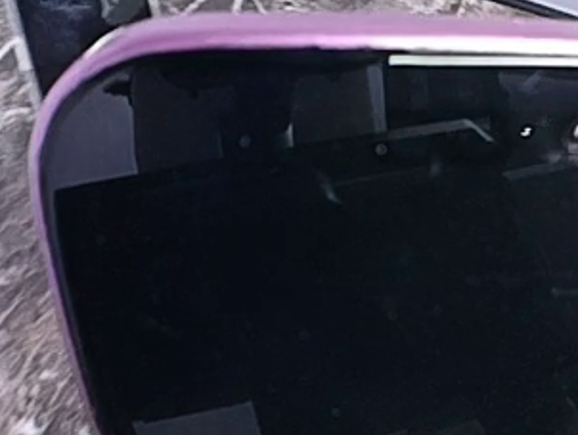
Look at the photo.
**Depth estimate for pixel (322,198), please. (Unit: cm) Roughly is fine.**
The camera is separated from pixel (322,198) by 5 cm.

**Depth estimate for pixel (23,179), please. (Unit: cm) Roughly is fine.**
The camera is separated from pixel (23,179) by 39 cm.

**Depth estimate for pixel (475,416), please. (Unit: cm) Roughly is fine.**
The camera is separated from pixel (475,416) by 6 cm.

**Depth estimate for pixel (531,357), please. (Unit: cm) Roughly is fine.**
The camera is separated from pixel (531,357) by 6 cm.

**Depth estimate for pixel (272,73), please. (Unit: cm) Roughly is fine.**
The camera is separated from pixel (272,73) by 5 cm.

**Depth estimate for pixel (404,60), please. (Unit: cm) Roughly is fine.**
The camera is separated from pixel (404,60) by 5 cm.

